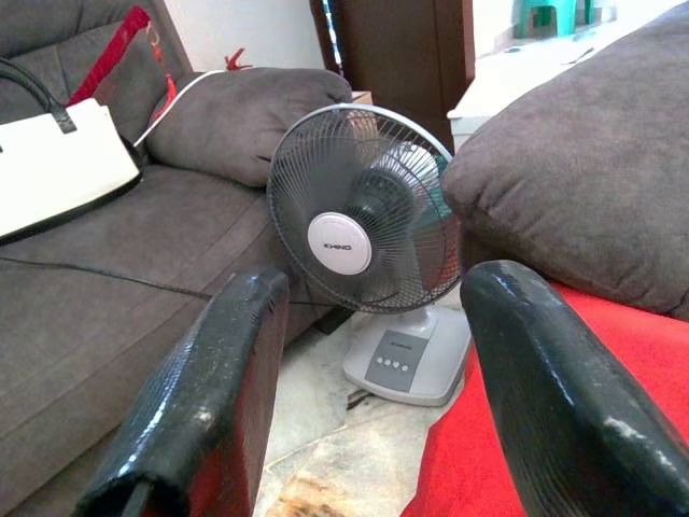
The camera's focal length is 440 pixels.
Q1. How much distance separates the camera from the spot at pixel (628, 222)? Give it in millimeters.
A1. 335 millimeters from the camera.

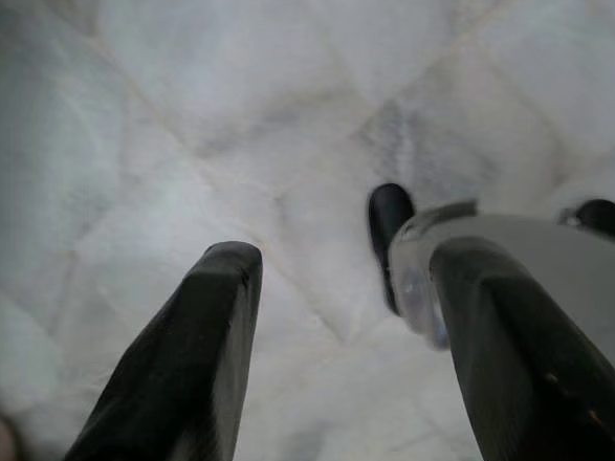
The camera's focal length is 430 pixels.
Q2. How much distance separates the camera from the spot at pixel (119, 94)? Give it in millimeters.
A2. 689 millimeters from the camera.

